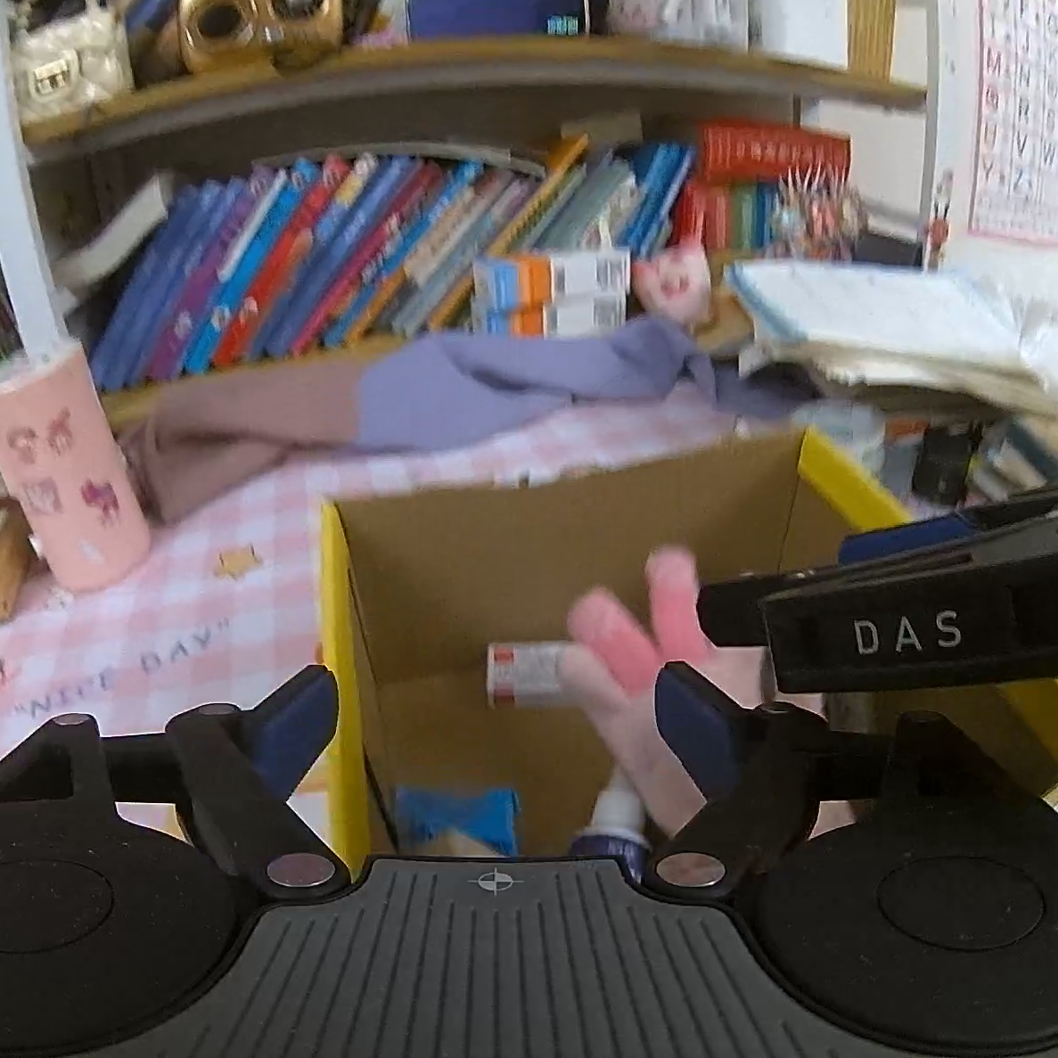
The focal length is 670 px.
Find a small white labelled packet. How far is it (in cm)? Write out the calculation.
Pixel: (526, 672)
Edges: (527, 642), (529, 707)
Size in the image = √((529 - 527)² + (707 - 642)²) = 65 px
Physical size ≈ 3.3 cm
Distance from the camera = focal length × physical size / size in the image = 670 × 3.3 / 65 = 34.0 cm
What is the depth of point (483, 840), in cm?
24.3
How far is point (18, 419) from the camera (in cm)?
34.0
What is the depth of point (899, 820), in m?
0.062
